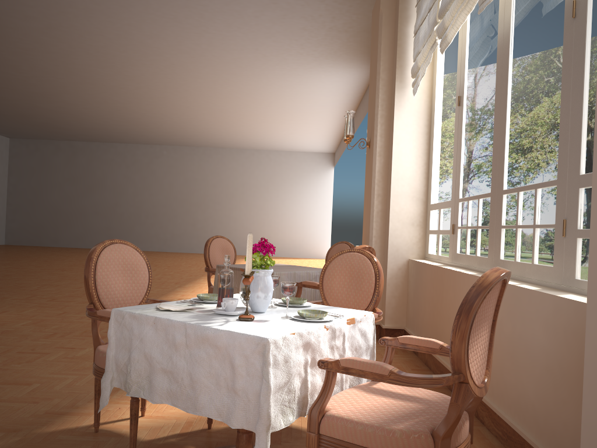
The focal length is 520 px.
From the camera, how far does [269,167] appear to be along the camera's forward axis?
19453mm

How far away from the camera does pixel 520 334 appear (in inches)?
95.5

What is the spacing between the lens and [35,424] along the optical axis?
2561 mm

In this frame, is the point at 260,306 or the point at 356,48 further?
the point at 356,48

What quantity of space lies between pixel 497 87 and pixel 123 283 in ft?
8.27

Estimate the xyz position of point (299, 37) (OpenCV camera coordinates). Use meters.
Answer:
(0.01, -2.98, 7.99)

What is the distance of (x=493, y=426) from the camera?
2.69m

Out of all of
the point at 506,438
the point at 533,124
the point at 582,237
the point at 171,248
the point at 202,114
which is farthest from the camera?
the point at 171,248

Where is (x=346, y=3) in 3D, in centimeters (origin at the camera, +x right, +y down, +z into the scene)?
(62, -295, 674)

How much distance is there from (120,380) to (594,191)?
5.66 feet

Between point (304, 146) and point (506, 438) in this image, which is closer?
point (506, 438)

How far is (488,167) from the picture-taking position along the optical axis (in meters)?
3.36

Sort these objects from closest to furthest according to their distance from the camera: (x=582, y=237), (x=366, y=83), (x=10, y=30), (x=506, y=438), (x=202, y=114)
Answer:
(x=582, y=237) < (x=506, y=438) < (x=10, y=30) < (x=366, y=83) < (x=202, y=114)

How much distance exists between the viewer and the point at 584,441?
1255mm

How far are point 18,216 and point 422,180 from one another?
1865 cm

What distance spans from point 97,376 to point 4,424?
25.5 inches

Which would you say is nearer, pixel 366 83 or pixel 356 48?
pixel 356 48

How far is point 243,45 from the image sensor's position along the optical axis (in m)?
8.46

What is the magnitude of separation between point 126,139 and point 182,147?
80.0 inches

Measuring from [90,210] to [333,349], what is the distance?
63.1 feet

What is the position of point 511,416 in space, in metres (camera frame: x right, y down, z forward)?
(1.02, 0.89, 2.48)

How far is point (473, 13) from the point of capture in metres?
3.82

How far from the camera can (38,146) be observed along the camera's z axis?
63.7 feet
